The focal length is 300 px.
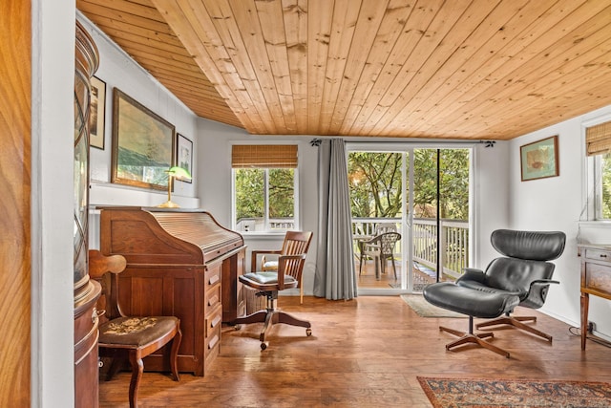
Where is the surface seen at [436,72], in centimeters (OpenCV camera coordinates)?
(93, -93, 210)

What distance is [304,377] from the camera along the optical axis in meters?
2.10

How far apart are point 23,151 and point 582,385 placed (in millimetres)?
3111

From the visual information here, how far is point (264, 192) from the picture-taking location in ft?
13.9

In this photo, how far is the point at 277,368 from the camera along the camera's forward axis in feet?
7.28

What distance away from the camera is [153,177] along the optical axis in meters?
2.93

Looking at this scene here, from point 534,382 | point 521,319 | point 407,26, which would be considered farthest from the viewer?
point 521,319

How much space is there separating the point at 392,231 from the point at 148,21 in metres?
3.85

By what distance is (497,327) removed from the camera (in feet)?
9.75

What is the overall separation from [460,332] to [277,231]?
2.45 meters

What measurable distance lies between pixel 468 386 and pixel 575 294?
202 cm

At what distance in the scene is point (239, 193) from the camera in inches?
167

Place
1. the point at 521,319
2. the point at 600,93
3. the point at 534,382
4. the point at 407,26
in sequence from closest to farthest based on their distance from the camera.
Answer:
the point at 407,26, the point at 534,382, the point at 600,93, the point at 521,319

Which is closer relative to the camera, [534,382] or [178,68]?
[534,382]

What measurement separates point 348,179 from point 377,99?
1802 millimetres

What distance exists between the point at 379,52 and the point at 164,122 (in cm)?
235

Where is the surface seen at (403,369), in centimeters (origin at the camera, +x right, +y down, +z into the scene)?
(73, 122, 220)

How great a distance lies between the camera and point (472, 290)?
106 inches

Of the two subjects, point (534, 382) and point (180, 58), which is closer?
point (534, 382)

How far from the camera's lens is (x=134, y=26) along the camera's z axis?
2.06 metres

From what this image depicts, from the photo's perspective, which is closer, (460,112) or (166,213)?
(166,213)

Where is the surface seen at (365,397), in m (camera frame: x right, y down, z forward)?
(0.38, 1.23, 1.88)

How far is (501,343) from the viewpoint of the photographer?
8.67 feet
